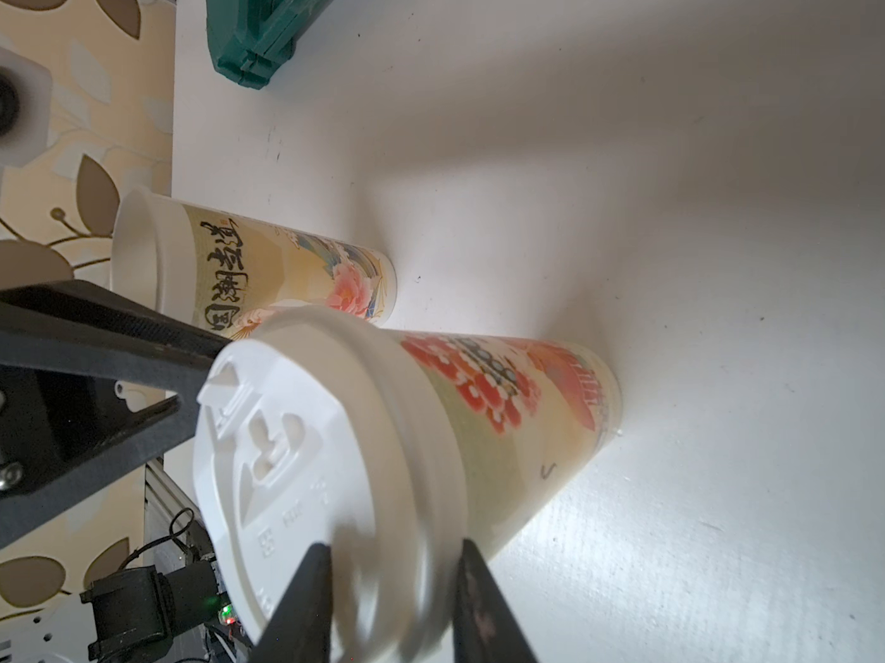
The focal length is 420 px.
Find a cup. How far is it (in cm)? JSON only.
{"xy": [216, 268], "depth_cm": 21.7}
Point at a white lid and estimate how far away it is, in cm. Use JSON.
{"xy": [326, 450], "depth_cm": 9.2}
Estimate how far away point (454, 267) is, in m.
0.28
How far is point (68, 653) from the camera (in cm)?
40.6
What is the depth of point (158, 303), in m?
0.20
